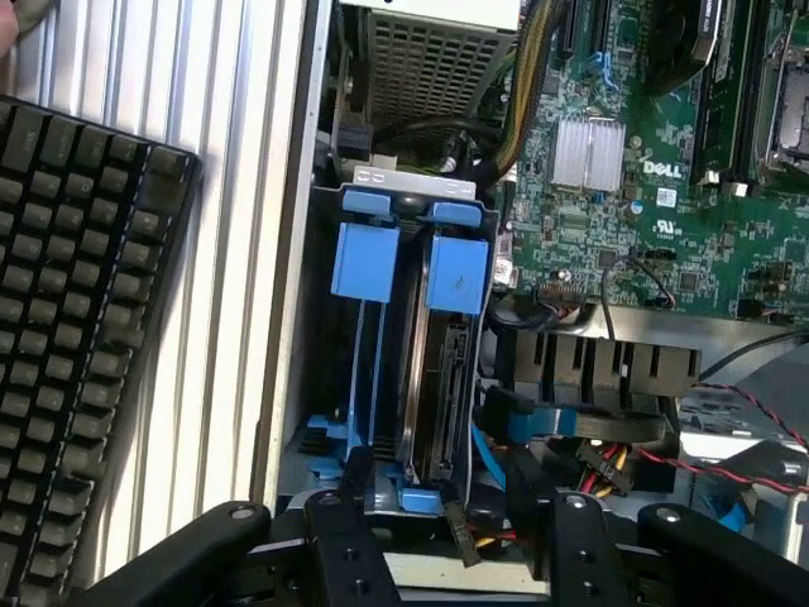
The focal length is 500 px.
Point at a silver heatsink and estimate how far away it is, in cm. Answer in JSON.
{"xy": [590, 154], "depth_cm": 31.5}
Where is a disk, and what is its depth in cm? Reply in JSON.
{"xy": [439, 393], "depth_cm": 19.0}
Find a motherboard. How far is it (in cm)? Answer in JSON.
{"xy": [657, 190], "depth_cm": 33.0}
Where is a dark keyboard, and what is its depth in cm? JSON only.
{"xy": [76, 355], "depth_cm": 29.9}
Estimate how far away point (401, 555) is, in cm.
18.2
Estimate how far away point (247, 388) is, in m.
0.338
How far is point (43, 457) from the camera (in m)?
0.293
